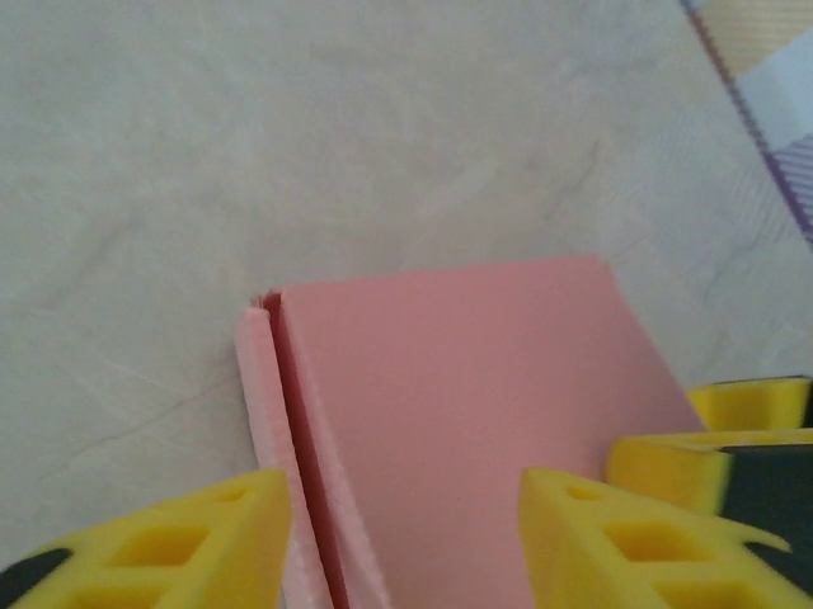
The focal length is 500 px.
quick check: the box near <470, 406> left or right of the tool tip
Right
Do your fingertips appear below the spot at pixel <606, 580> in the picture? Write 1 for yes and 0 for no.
0
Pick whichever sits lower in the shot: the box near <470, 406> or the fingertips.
The fingertips
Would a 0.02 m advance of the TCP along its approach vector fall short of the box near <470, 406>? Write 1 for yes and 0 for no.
1
